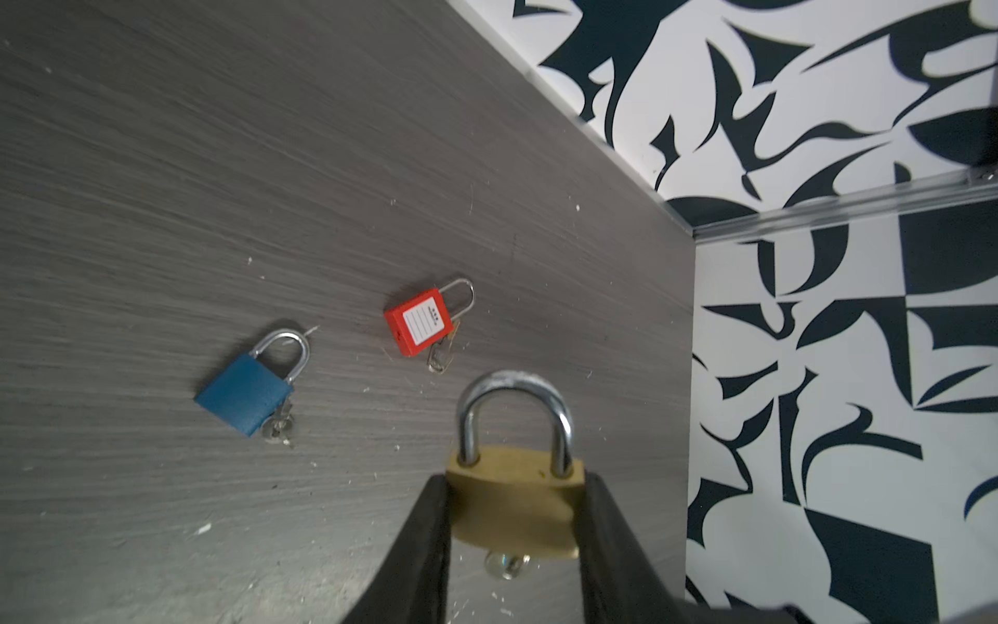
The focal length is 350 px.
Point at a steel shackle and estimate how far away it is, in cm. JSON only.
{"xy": [504, 380], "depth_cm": 8.6}
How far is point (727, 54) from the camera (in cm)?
41.7
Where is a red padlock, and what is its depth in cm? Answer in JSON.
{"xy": [421, 321], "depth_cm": 29.1}
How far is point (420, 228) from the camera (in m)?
0.319
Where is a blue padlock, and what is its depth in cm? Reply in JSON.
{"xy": [247, 393], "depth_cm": 21.7}
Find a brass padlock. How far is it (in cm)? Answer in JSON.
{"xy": [517, 490], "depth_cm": 8.6}
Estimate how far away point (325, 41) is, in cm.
27.6
